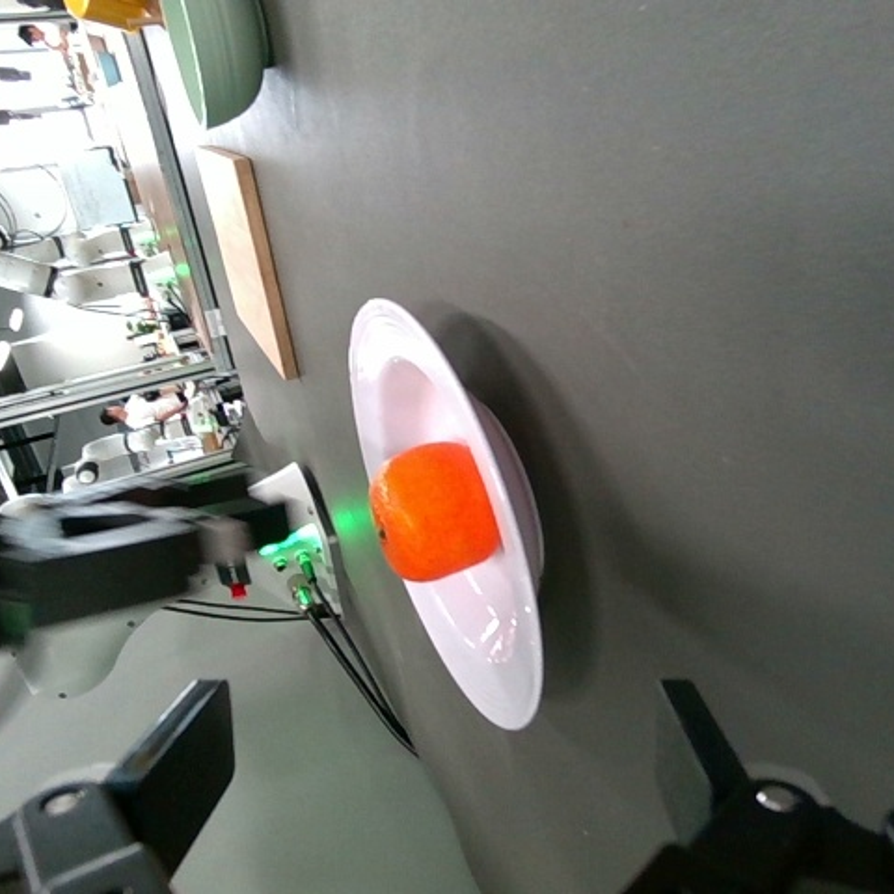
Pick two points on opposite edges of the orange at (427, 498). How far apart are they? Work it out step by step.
Actual size ≈ 6.0 cm
Edges: (411, 449), (452, 572)
Size in the image = sqrt((452 - 411)^2 + (572 - 449)^2) = 130 px
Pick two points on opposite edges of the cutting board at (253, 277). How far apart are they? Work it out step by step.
Actual size ≈ 24.9 cm
Edges: (221, 150), (277, 372)
Size in the image = sqrt((277 - 221)^2 + (372 - 150)^2) = 229 px
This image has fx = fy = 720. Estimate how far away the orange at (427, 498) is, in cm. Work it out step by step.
Distance = focal length * actual size / size in the image = 720 * 6.0 / 130 = 33.2 cm
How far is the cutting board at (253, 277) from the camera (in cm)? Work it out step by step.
Distance = focal length * actual size / size in the image = 720 * 24.9 / 229 = 78.3 cm
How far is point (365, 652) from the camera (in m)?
0.95
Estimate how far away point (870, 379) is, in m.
0.15
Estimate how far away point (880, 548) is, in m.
0.16
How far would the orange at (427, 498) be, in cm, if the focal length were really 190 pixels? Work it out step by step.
Distance = focal length * actual size / size in the image = 190 * 6.0 / 130 = 8.8 cm
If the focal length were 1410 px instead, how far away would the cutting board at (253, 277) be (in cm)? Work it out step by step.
Distance = focal length * actual size / size in the image = 1410 * 24.9 / 229 = 153.3 cm
